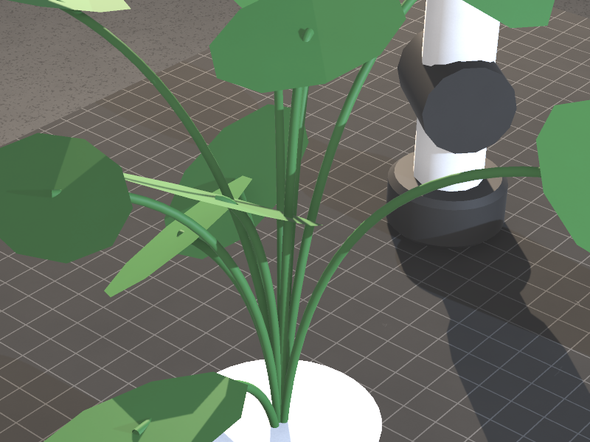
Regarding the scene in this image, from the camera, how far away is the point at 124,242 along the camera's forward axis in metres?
0.946

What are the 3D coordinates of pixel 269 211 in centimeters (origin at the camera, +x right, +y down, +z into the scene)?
(-1.1, -0.4, 62.2)

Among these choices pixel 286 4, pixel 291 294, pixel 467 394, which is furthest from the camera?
pixel 467 394

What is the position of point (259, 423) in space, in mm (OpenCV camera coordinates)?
(-16, 91, 669)

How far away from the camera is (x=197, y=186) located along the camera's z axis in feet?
2.415

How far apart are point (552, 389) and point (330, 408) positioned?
19.5cm

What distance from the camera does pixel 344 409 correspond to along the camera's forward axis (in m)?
0.679

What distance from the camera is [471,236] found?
94.1 centimetres

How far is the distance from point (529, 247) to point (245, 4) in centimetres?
32.2

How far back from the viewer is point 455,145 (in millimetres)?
911

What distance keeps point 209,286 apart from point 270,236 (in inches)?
2.65

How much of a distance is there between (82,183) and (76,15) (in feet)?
0.343

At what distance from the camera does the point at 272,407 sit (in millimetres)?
658

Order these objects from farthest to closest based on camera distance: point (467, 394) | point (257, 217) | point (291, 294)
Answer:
point (467, 394) → point (257, 217) → point (291, 294)

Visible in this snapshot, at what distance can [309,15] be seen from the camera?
0.602 metres

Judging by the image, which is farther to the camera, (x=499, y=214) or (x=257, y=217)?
(x=499, y=214)

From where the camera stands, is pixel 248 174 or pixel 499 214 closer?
pixel 248 174

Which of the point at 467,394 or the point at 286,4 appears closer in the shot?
the point at 286,4

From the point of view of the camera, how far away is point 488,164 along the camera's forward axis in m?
0.970

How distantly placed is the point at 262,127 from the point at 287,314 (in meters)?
0.124

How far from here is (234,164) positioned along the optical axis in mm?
731

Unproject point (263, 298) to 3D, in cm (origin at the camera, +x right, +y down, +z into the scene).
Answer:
(-1.4, 3.4, 64.6)

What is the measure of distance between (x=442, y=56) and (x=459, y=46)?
0.013m
